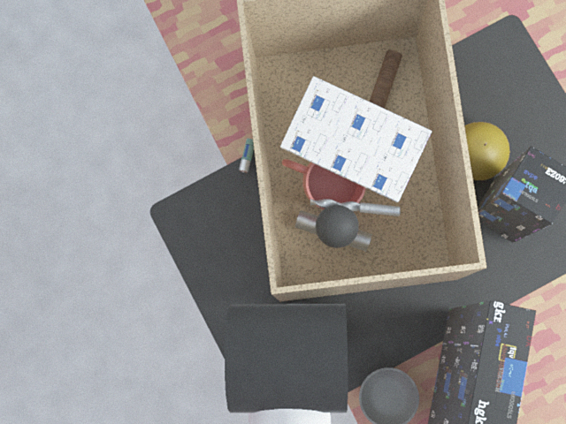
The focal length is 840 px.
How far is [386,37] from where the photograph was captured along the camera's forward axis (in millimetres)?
1260

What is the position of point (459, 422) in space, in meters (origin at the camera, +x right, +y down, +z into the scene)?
(0.201, 0.240, 0.953)

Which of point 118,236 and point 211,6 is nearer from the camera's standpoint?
point 211,6

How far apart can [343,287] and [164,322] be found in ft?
2.957

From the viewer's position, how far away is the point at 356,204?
1.106 m

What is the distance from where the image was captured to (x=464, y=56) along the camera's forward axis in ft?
4.162

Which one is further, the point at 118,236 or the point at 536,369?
the point at 118,236

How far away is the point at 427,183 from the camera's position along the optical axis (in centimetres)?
124.0

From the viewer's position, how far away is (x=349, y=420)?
182.7 centimetres

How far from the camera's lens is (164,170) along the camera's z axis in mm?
1926

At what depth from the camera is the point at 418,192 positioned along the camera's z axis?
1238 mm

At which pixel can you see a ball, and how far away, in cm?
(337,226), 106.7 cm

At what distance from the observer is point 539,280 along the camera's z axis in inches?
47.82

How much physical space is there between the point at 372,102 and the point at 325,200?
0.208 meters

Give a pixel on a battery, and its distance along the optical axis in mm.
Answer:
(247, 155), 1246 mm

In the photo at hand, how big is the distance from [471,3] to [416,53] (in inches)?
4.64

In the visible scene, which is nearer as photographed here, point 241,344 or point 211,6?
point 241,344

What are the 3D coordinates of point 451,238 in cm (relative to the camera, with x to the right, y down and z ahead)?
(23.8, 3.8, 118.1)

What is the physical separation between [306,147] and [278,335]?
1.543 ft
